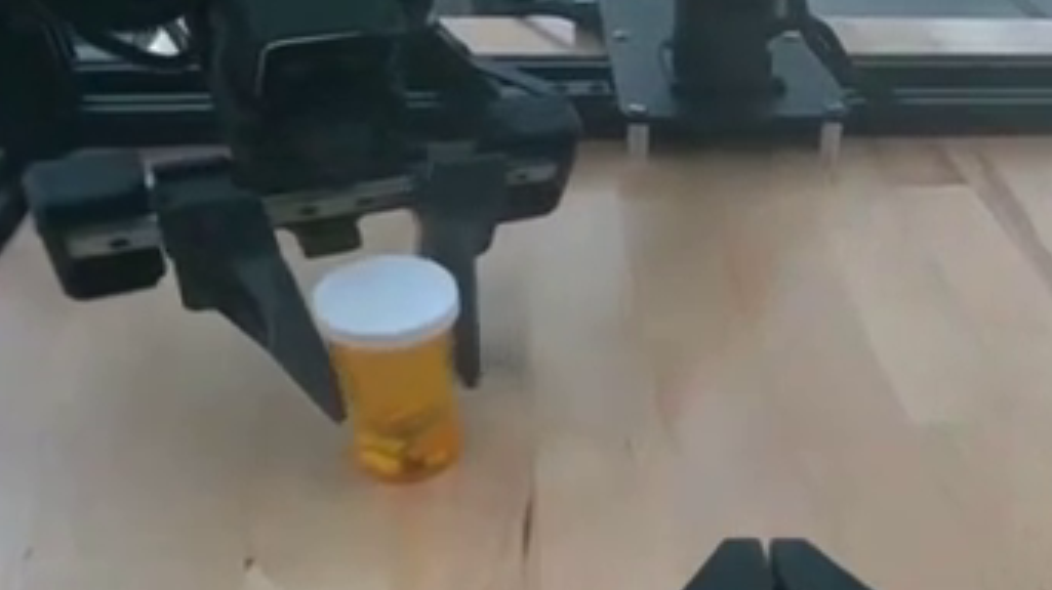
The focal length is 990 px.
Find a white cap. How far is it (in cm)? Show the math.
Location: (382, 299)
Opposite edges: (312, 302), (456, 302)
Span in the image = 456 - 312 = 144 px
Physical span ~ 4.4 cm
Depth = focal length * physical span / span in the image = 990 * 4.4 / 144 = 30.2 cm
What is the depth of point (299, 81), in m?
0.309
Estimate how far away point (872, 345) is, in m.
0.414
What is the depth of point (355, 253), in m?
0.440
